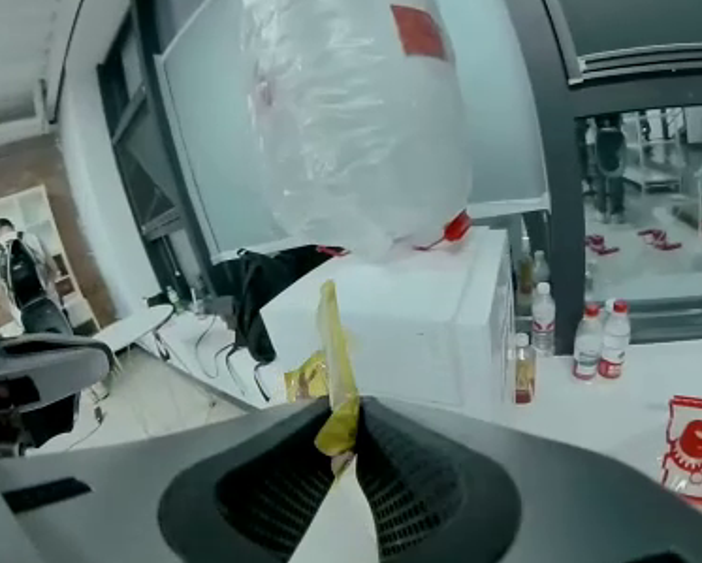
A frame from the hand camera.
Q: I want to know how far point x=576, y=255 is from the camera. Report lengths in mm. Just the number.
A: 617
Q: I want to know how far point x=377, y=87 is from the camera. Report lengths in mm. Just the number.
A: 226
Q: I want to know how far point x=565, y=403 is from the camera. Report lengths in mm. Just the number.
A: 594
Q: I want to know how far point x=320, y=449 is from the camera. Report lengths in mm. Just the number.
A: 100
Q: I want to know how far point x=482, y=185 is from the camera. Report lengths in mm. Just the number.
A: 755
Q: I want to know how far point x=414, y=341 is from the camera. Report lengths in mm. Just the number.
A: 271
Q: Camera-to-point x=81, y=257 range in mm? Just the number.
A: 2458
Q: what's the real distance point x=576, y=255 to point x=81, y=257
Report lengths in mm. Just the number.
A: 4044
